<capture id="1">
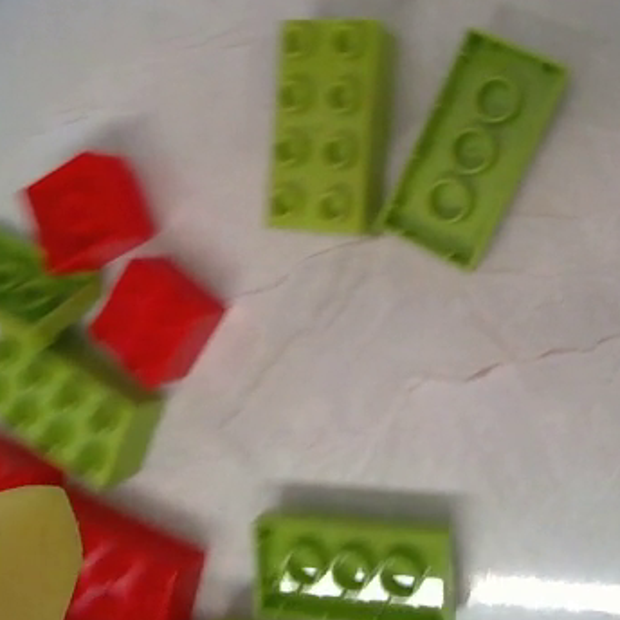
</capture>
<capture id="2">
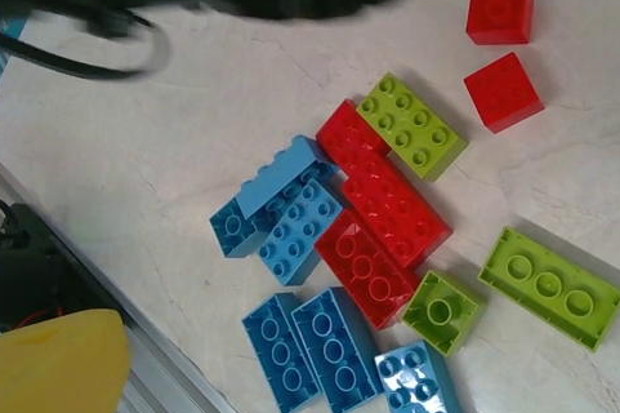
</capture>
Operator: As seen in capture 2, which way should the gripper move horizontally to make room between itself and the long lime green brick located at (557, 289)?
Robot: left
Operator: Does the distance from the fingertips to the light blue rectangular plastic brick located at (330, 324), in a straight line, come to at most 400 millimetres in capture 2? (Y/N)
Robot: Y.
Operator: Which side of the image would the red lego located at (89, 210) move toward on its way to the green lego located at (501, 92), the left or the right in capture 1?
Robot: right
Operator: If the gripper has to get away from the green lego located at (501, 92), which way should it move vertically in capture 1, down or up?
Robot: down
